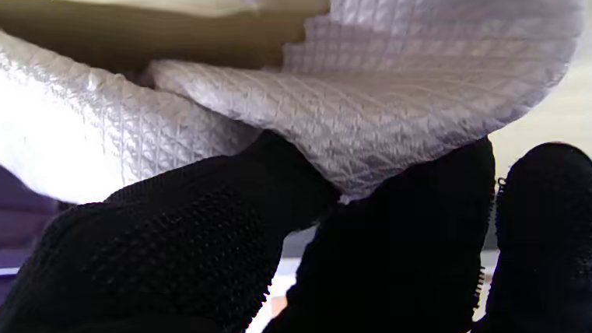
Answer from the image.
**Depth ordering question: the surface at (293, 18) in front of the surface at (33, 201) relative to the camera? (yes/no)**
Yes

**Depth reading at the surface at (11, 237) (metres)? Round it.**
0.24

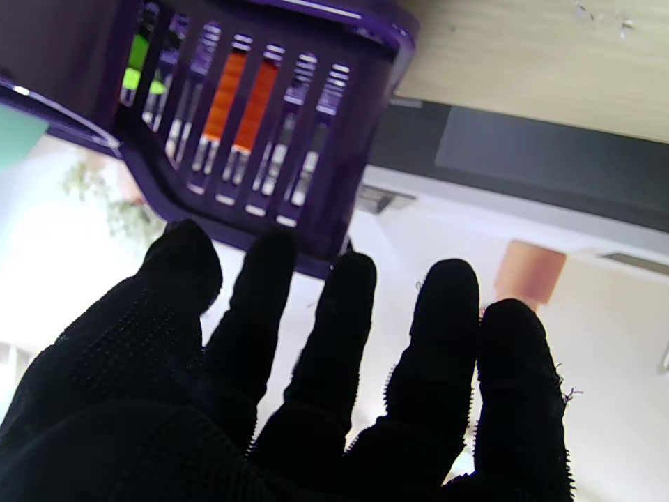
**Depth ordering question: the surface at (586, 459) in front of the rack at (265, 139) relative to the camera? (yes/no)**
No

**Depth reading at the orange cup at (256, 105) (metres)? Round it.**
0.23

